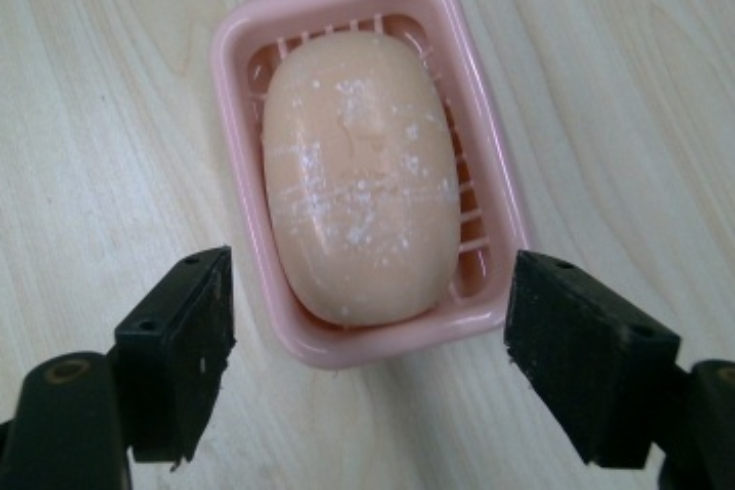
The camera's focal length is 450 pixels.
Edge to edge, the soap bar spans 5.6 centimetres.
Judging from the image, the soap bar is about 8.9 centimetres long.
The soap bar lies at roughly 12.9 centimetres from the camera.
